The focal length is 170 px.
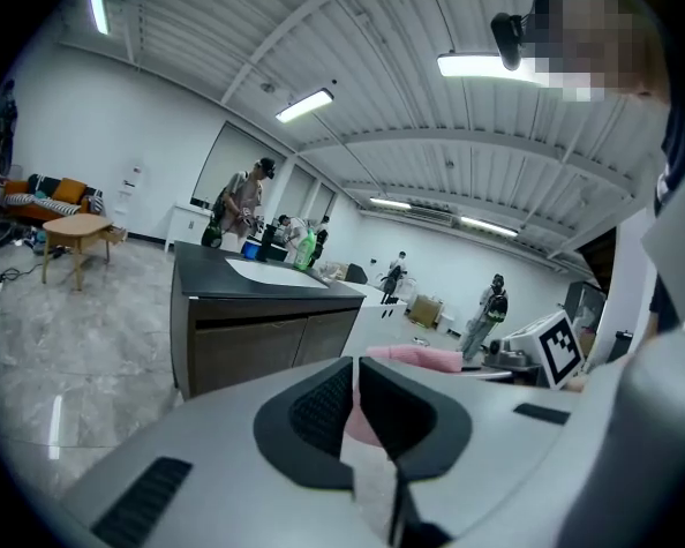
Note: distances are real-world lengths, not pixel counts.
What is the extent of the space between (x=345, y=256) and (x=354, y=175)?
8.013 ft

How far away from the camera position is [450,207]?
12.039 feet

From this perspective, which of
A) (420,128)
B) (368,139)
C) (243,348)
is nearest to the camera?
(243,348)

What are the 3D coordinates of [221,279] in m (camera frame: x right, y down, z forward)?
(-0.327, 0.016, 0.423)

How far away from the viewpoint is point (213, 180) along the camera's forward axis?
2.770 m

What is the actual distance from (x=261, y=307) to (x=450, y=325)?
453.1 centimetres

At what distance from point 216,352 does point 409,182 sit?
14.095ft

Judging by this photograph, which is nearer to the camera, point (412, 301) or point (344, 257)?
point (412, 301)

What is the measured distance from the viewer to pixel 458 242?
3.978 m

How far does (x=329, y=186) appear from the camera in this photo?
475.3cm

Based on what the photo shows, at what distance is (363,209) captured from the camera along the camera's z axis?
5.224 m

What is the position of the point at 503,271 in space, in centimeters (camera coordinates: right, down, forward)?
(392.0, -5.4, 330.3)

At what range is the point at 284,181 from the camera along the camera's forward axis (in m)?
3.795

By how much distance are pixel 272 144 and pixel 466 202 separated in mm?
4375

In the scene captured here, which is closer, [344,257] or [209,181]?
[209,181]

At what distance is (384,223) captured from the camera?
5.142 metres

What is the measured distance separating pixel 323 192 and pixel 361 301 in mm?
4663

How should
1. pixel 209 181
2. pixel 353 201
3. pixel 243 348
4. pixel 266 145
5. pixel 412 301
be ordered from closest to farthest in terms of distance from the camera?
1. pixel 243 348
2. pixel 209 181
3. pixel 266 145
4. pixel 412 301
5. pixel 353 201

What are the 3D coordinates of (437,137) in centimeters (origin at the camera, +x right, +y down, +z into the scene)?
(121.1, -177.2, 172.3)

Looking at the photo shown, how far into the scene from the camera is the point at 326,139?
2.990 metres

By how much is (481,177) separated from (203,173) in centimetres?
502.3

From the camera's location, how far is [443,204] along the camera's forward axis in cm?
377.1

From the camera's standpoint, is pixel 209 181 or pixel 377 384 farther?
pixel 209 181
